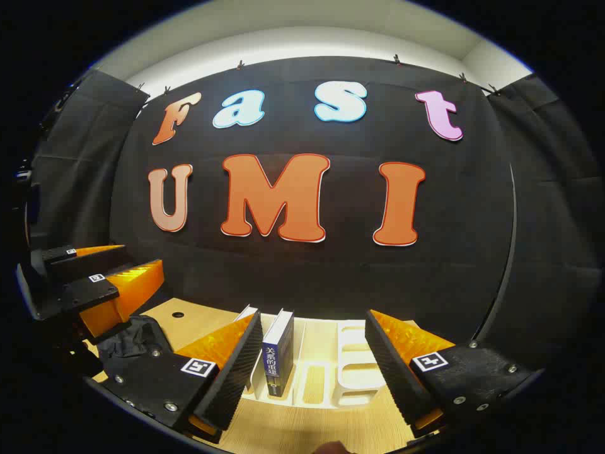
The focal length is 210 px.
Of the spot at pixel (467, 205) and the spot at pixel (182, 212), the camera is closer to the spot at pixel (467, 205).
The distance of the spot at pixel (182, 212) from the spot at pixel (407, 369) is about 842 millimeters.
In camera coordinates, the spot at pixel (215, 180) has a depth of 663 millimeters.
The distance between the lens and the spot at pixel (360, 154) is 577 millimeters.
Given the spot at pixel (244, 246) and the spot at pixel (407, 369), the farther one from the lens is the spot at pixel (244, 246).
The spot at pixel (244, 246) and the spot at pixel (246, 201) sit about 178 millimeters from each other.
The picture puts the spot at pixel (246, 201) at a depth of 648 millimeters.
